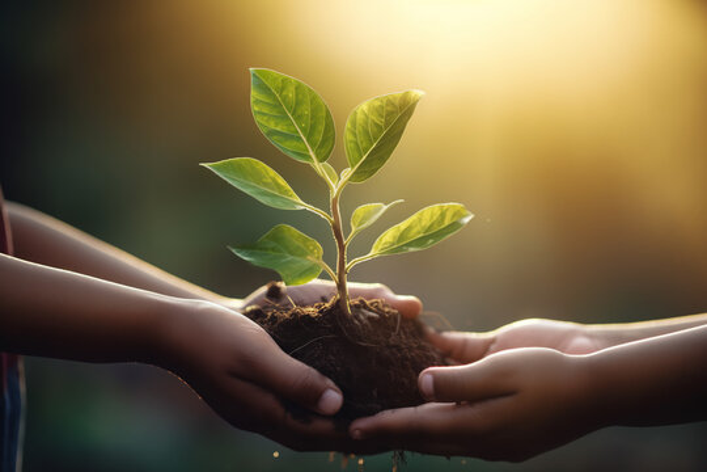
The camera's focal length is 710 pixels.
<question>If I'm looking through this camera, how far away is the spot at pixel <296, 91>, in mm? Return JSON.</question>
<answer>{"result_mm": 460}</answer>
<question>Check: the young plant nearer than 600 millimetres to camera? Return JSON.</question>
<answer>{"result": true}</answer>
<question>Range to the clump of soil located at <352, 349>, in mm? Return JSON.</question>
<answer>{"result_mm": 481}</answer>
